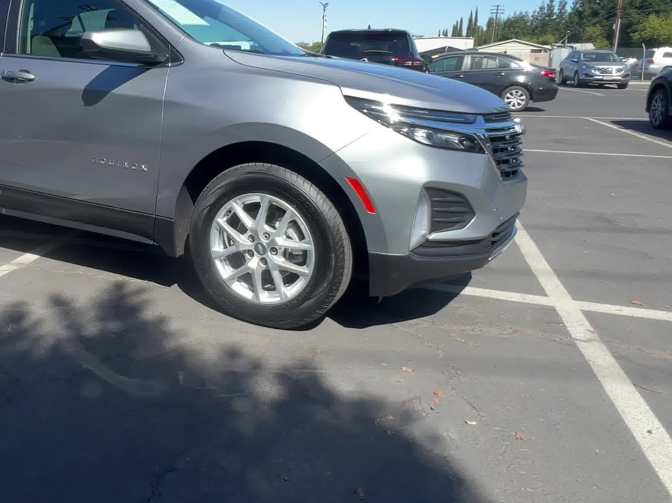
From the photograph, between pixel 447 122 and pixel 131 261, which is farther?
pixel 131 261

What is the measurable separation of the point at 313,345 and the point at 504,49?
83288mm

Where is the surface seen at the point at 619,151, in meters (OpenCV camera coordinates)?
(4.02, -1.53, 10.75)

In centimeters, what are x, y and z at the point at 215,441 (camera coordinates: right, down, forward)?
(-47, 71, 265)

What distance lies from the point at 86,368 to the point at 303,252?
1.18 m

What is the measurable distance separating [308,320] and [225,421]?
2.80 feet

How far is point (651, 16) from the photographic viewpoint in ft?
244

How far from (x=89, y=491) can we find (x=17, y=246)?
2.86 m

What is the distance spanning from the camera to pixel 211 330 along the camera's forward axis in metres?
3.54

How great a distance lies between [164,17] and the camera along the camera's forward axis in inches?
141

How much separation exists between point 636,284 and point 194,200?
9.61ft

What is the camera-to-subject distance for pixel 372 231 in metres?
3.30

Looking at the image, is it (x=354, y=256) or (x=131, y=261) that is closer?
(x=354, y=256)

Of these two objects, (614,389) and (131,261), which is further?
(131,261)

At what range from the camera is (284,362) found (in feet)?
10.8

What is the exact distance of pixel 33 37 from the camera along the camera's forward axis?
386 cm

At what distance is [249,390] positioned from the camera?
3.02 metres

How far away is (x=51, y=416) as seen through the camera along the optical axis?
8.70 feet

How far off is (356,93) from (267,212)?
0.73 meters

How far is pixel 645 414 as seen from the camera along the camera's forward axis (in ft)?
10.6

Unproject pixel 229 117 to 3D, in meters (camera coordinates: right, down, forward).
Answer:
(-0.54, -0.68, 3.35)
